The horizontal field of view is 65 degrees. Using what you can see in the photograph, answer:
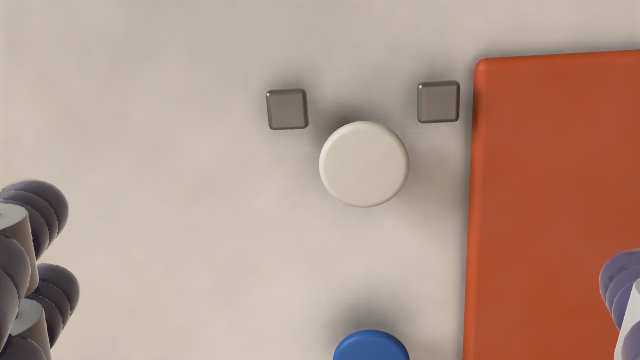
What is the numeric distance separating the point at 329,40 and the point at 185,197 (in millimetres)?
130

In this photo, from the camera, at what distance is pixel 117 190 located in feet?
1.029

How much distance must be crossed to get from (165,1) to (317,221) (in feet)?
0.500

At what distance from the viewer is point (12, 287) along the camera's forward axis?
8.6 cm

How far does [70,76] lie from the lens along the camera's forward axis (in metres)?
0.290

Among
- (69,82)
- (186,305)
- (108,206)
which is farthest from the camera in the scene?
(186,305)

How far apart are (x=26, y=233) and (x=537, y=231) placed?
0.865 feet

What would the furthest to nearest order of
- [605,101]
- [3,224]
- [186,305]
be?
1. [186,305]
2. [605,101]
3. [3,224]

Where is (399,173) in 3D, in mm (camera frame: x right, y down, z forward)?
(42, -3, 264)

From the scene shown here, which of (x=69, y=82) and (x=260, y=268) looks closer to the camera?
(x=69, y=82)

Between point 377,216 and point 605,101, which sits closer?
point 605,101

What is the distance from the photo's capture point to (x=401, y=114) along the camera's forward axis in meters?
0.284

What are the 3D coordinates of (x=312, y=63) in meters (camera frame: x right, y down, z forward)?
(-0.004, -0.064, 0.278)

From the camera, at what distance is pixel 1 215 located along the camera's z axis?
100 mm

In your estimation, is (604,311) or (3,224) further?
(604,311)

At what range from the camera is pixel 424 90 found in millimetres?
259

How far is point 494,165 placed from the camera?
10.90 inches

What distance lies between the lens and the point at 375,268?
31.9 cm

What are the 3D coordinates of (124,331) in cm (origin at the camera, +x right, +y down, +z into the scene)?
(-13.7, 10.6, 35.2)

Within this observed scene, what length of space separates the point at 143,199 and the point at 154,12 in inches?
4.45

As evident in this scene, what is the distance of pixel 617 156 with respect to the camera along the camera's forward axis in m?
0.270

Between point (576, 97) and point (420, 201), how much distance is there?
10.0cm
